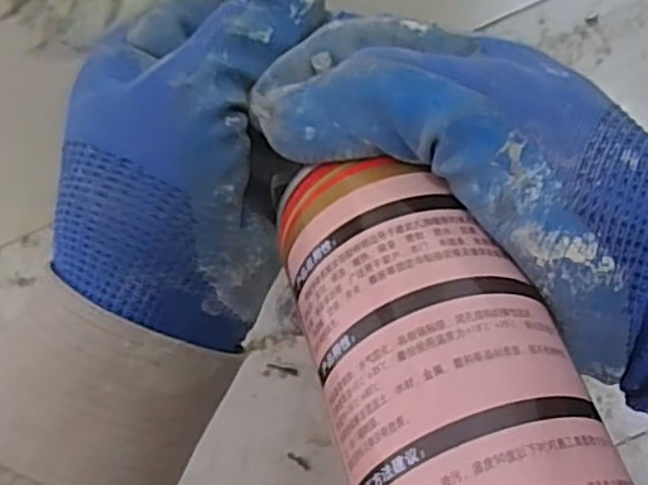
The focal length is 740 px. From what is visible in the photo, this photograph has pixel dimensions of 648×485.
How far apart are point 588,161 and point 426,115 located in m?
0.040

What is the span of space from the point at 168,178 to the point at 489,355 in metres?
0.112

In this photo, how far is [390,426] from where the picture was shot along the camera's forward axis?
16.1 centimetres

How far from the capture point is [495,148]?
17.5cm

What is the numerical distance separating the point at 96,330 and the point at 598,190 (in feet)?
0.481

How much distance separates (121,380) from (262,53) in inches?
4.30

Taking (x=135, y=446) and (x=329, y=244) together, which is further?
(x=135, y=446)

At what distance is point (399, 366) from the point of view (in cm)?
16.5

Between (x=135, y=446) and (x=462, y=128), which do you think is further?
(x=135, y=446)

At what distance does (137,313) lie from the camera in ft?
0.752

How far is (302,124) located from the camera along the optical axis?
0.201 m

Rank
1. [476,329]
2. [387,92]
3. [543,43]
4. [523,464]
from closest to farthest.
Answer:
[523,464], [476,329], [387,92], [543,43]

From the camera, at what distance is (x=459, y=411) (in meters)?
0.154

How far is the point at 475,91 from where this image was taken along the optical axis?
0.179 m

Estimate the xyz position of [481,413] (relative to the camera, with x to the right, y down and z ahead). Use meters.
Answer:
(0.033, 0.036, 0.152)

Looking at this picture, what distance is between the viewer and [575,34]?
0.562 metres

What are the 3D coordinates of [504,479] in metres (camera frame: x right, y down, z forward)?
(0.036, 0.048, 0.143)

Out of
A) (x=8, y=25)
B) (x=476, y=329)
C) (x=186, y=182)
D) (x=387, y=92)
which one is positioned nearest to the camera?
(x=476, y=329)

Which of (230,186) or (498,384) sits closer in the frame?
(498,384)

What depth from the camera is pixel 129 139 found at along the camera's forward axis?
0.231 meters

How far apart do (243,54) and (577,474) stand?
0.162 meters

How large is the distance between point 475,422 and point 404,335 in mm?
28

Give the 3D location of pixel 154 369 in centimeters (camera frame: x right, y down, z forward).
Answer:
(-5.1, 3.9, 23.3)
